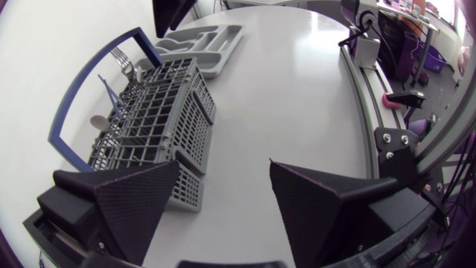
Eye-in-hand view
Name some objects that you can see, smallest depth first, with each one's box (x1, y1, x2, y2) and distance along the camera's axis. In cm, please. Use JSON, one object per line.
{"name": "gray dishwasher cutlery basket", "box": [49, 28, 216, 211], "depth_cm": 18.2}
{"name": "gray cutlery tray", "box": [136, 25, 245, 78], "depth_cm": 45.8}

